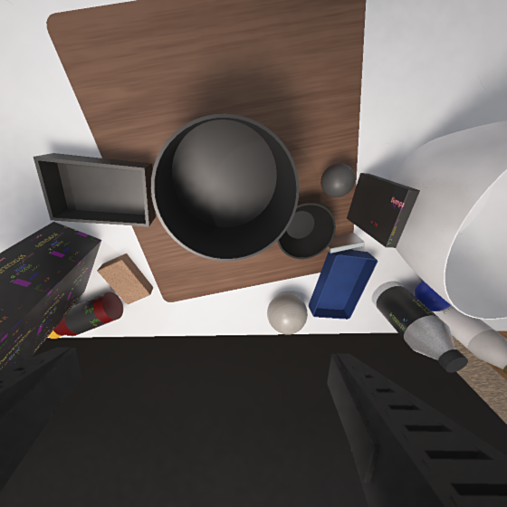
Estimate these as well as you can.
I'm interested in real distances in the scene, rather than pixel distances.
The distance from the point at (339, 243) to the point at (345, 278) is 90 mm.
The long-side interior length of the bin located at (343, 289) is 122 mm.
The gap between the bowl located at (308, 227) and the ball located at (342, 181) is 16 mm.
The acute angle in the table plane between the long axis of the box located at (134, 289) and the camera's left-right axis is 68 degrees.
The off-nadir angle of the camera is 29 degrees.
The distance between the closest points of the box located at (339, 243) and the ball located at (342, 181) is 71 mm.
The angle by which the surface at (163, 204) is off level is 90 degrees.
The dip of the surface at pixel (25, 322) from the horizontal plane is 90 degrees.
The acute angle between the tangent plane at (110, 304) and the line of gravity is 0 degrees.
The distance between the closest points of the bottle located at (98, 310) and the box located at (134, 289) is 16 mm.
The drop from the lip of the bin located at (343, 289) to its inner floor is 23 mm.
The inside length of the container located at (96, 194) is 102 mm.
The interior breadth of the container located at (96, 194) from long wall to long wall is 63 mm.
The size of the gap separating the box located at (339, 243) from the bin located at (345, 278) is 11 mm.
